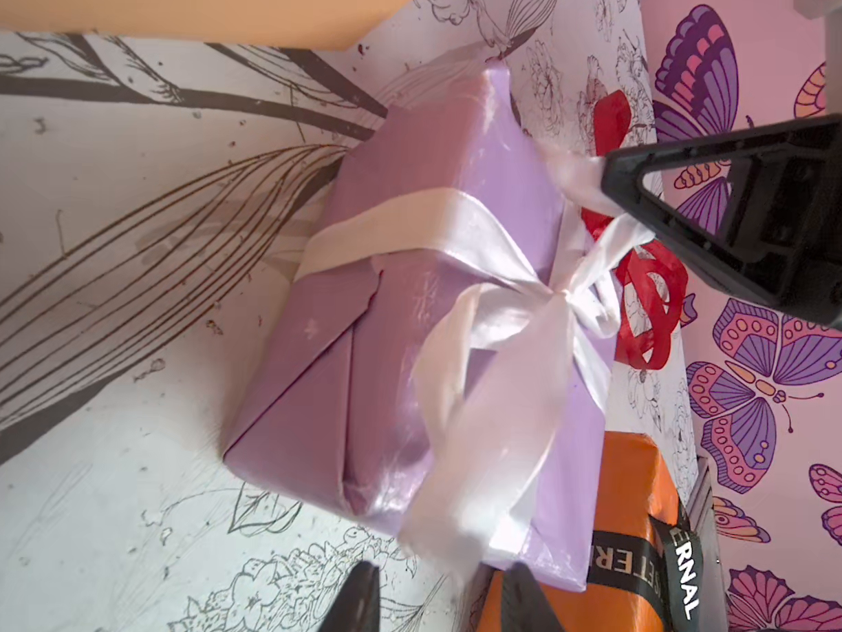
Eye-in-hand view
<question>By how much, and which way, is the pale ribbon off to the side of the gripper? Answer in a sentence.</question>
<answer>I need to move sideways to line up with the pale ribbon, and the move is 0.6 inches to the right.</answer>
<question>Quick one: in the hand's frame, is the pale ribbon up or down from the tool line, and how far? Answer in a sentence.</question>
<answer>In the end effector frame, the vertical misalignment between the approach axis and the pale ribbon is 1.3 inches up.</answer>
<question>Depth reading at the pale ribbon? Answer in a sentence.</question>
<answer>The distance from the camera to the pale ribbon is 5.3 inches.</answer>
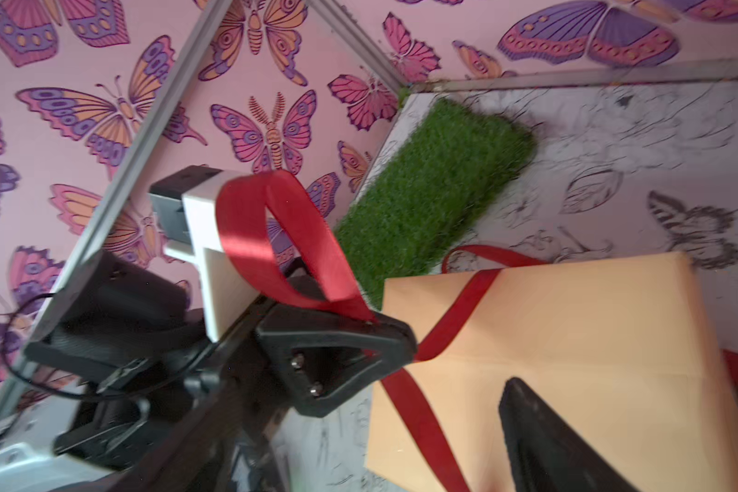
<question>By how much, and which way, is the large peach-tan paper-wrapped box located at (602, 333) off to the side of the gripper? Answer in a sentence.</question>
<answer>I need to move sideways to line up with the large peach-tan paper-wrapped box, and the move is 5.6 inches to the right.</answer>
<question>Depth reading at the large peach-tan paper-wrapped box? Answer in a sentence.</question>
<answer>The distance from the camera to the large peach-tan paper-wrapped box is 7.5 inches.</answer>
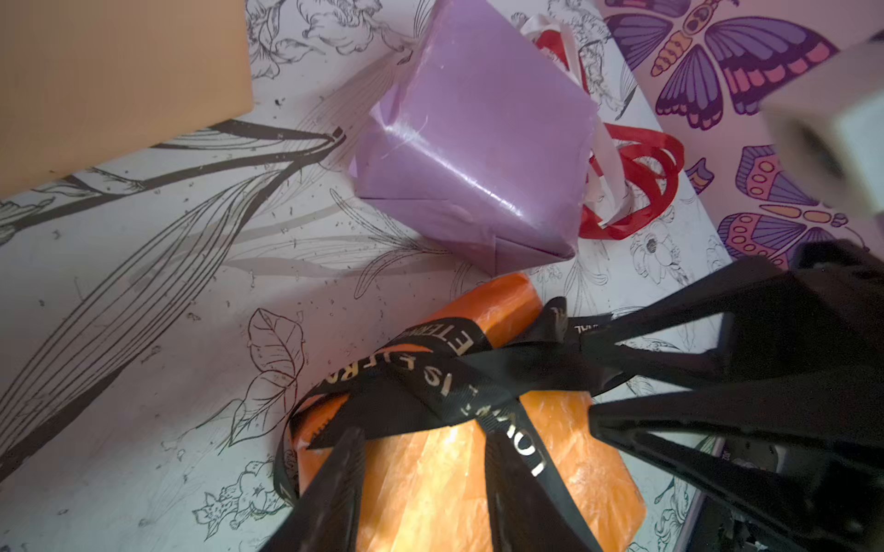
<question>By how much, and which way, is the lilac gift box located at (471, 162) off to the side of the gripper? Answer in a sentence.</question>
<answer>I need to move sideways to line up with the lilac gift box, and the move is 0.9 inches to the right.</answer>
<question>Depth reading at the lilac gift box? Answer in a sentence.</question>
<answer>The distance from the camera to the lilac gift box is 6.6 inches.</answer>
